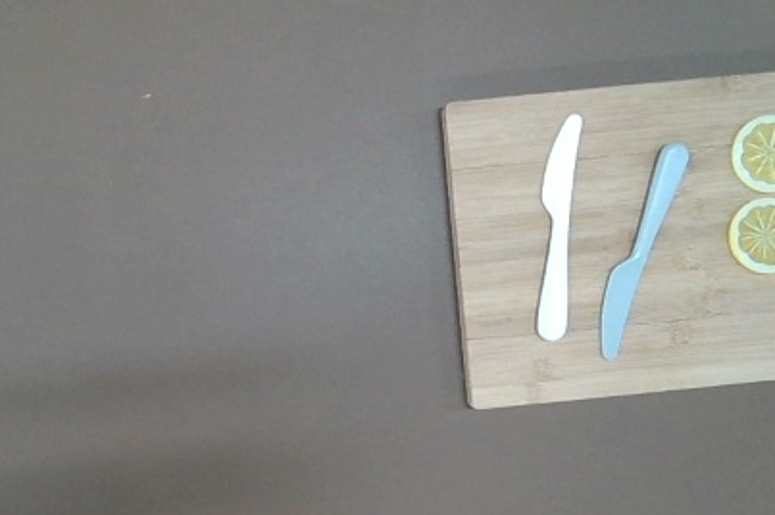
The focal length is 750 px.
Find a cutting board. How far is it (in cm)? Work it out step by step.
Location: (708, 323)
Opposite edges: (653, 83), (682, 387)
Apparent size = sqrt((682 - 653)**2 + (387 - 83)**2) = 305 px
Actual size ~ 23.5 cm
Depth = focal length * actual size / apparent size = 750 * 23.5 / 305 = 57.8 cm
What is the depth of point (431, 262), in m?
0.58
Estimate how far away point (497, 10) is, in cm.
57.4
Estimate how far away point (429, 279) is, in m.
0.58
